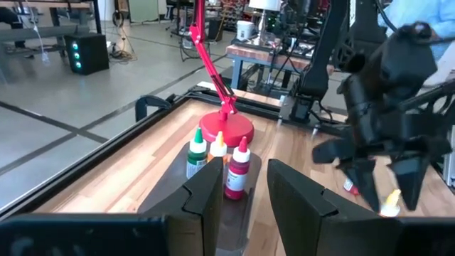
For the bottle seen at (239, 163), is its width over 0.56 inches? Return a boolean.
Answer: true
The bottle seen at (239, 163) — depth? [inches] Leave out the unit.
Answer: 15.0
